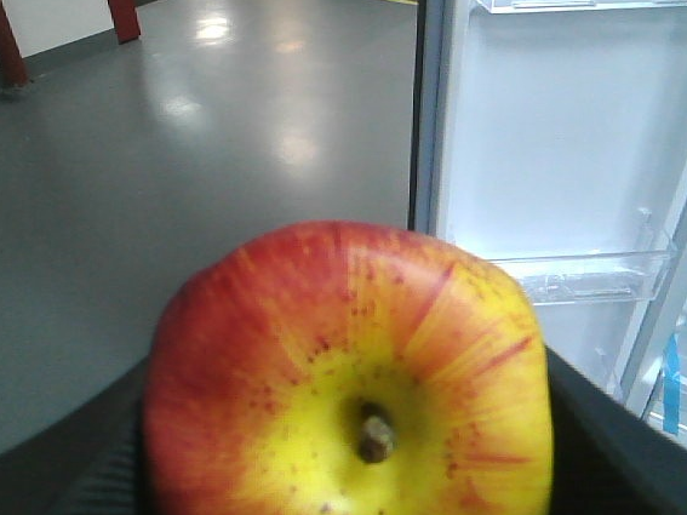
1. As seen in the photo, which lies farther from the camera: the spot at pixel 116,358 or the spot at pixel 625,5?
spot at pixel 116,358
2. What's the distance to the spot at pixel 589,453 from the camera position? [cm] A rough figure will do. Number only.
8
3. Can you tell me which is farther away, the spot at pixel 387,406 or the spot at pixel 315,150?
spot at pixel 315,150
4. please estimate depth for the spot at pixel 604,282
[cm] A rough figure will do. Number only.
81
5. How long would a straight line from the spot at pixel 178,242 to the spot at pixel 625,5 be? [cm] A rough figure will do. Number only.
177
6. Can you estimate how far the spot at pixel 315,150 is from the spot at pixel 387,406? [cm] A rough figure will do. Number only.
253
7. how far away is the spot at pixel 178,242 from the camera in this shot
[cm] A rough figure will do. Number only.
210
